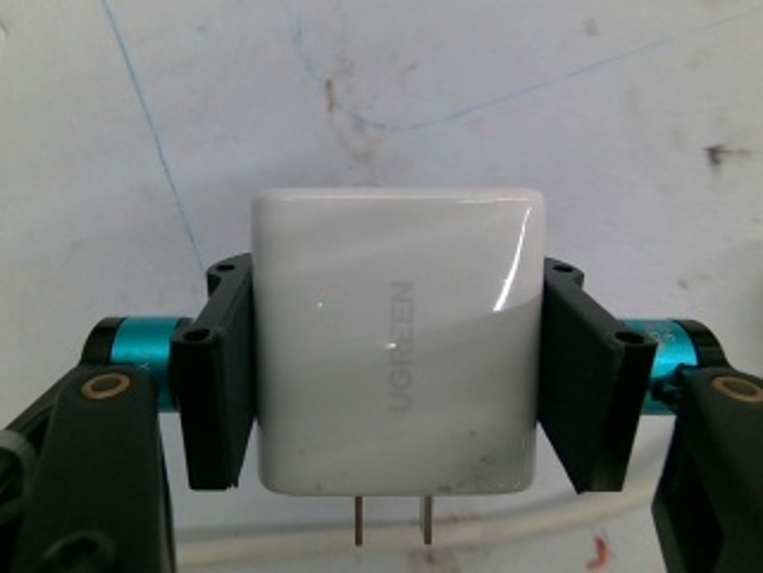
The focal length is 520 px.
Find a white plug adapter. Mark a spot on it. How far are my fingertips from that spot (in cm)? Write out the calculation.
Where the fingertips would meet: at (387, 320), depth ≈ 11.4 cm
White plug adapter: at (396, 270), depth ≈ 9.0 cm
Forward = object depth - fingertip depth = 9.0 - 11.4 = -2.4 cm
Right of the fingertips ≈ 0.0 cm
Down from the fingertips ≈ -1.0 cm
Total distance = sqrt(forward^2 + right^2 + down^2) = sqrt((-2.4)^2 + 0.0^2 + (-1.0)^2) = 2.6 cm
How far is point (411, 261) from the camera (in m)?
0.090
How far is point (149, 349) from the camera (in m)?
0.085
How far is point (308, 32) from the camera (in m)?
0.163
